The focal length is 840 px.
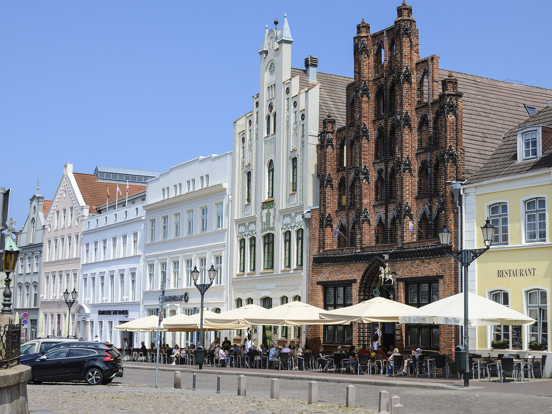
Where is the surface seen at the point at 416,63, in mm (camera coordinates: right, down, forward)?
(6244, -6394, 37498)

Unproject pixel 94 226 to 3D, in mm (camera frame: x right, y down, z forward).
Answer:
(-14731, 1616, 68183)

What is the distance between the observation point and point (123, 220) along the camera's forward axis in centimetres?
6339

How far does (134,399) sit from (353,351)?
54.4 feet

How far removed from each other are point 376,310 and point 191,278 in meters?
23.3

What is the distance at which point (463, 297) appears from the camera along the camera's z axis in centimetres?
2817

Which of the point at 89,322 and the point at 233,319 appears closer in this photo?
the point at 233,319

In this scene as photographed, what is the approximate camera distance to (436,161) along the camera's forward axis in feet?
117

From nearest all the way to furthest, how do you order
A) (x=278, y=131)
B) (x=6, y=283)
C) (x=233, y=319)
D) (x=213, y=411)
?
(x=213, y=411) < (x=6, y=283) < (x=233, y=319) < (x=278, y=131)

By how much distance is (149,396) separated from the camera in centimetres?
2167

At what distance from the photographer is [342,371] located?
3389cm

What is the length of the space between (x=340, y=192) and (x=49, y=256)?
42700 mm

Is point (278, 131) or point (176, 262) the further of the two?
point (176, 262)

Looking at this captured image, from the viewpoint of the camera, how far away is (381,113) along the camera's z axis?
39.1 m

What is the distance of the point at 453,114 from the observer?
114ft

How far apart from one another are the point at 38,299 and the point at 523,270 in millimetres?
56104

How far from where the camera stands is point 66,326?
70545 millimetres

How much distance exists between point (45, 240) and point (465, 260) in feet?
192

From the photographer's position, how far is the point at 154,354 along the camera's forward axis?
157 ft

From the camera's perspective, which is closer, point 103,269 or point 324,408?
point 324,408

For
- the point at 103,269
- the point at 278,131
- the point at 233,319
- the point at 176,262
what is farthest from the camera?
the point at 103,269

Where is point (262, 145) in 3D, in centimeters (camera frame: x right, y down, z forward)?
(-79, -350, 4756)

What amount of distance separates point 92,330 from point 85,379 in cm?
4070
